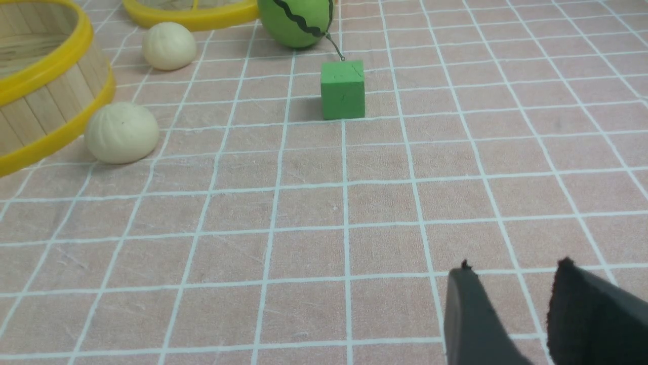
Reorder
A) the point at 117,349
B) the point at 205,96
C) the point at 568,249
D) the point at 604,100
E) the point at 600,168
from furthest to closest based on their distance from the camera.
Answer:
the point at 205,96, the point at 604,100, the point at 600,168, the point at 568,249, the point at 117,349

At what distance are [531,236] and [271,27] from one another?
0.333 m

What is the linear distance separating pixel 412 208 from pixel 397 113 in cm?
11.8

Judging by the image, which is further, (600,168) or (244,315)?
(600,168)

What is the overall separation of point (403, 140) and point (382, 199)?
0.235ft

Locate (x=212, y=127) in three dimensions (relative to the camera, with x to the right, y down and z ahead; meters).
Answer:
(-0.107, -0.056, 0.407)

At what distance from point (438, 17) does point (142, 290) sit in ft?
1.445

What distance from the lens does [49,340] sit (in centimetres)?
26.4

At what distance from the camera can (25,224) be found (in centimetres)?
33.3

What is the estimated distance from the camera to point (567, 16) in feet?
1.717

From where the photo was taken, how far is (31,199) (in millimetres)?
352

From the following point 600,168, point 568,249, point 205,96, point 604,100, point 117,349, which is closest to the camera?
point 117,349

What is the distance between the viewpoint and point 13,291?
291 millimetres

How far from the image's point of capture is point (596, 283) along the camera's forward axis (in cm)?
9.7

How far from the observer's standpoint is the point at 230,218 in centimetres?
32.6

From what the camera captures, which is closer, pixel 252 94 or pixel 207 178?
pixel 207 178

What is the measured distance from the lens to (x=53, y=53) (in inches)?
14.77

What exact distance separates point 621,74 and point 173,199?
0.412 m

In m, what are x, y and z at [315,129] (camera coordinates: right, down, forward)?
(-0.016, -0.054, 0.397)

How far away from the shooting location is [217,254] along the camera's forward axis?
302 millimetres

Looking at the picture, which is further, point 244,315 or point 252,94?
point 252,94

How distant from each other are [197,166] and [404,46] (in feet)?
0.860

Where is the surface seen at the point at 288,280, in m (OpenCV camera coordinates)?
(-0.028, 0.055, 0.283)
